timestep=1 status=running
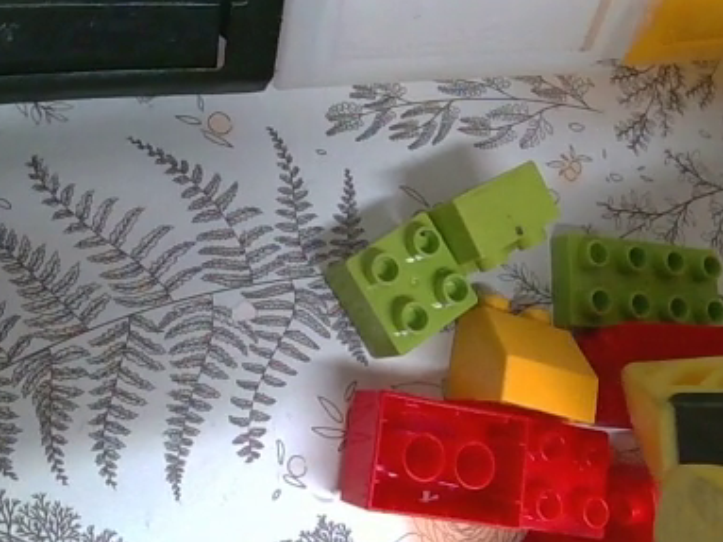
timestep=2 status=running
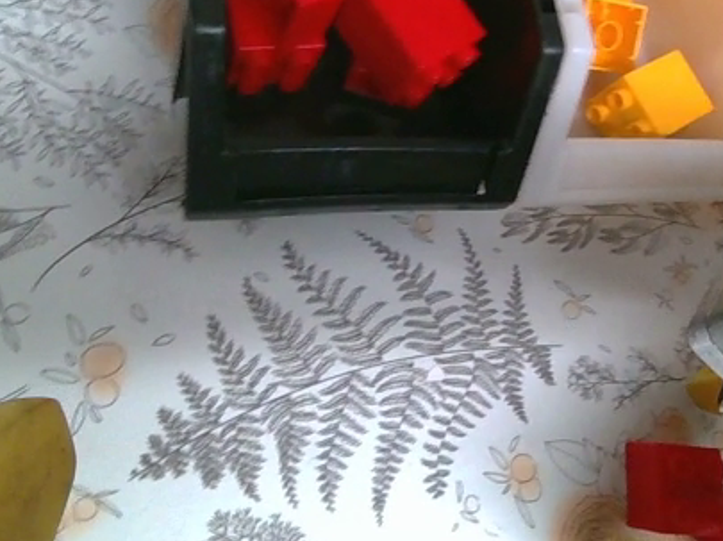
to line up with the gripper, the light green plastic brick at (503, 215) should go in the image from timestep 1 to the left.
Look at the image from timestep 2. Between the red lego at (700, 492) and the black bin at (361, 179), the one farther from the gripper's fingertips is the red lego.
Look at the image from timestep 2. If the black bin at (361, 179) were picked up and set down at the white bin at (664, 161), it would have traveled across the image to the right.
